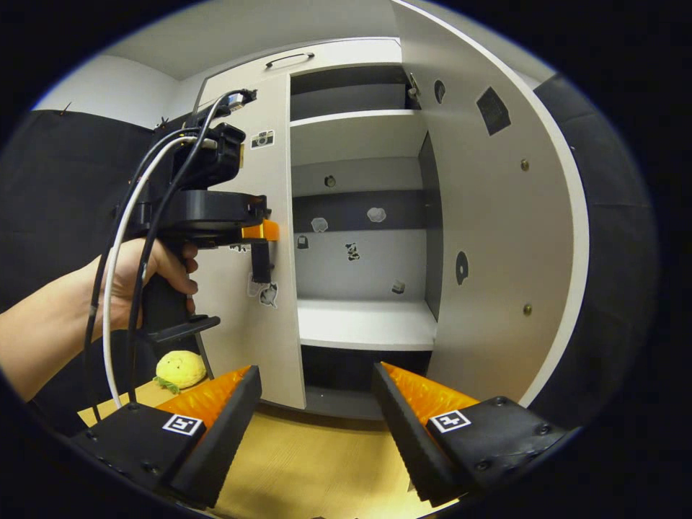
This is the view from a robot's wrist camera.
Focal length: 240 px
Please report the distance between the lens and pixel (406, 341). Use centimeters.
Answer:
Estimated at 35.4 centimeters.
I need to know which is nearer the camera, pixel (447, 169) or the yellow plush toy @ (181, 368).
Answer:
Pixel (447, 169) is in front.
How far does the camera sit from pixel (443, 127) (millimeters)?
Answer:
Approximately 232 millimeters.
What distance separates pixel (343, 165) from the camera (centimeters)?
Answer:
Around 59.4 centimeters.
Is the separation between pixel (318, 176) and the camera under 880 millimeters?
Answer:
Yes
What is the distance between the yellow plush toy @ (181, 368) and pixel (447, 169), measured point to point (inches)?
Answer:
31.0 inches or so.
